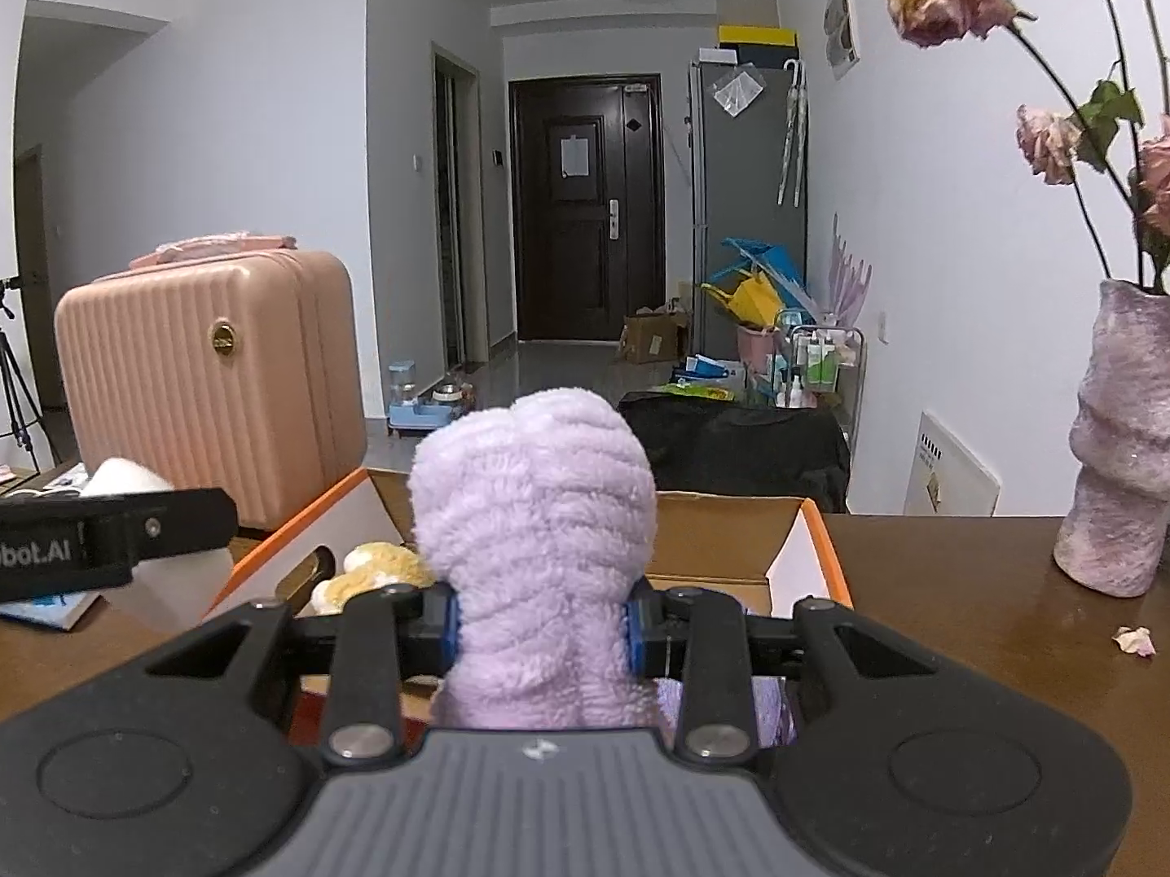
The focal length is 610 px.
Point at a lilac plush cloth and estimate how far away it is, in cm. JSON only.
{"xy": [534, 500], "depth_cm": 11.0}
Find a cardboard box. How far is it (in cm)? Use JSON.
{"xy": [652, 335], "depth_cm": 409.5}
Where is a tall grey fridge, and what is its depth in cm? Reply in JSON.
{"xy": [737, 154], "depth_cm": 254.5}
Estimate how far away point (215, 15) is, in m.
2.334
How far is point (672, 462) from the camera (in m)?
1.176
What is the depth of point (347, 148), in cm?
246.3
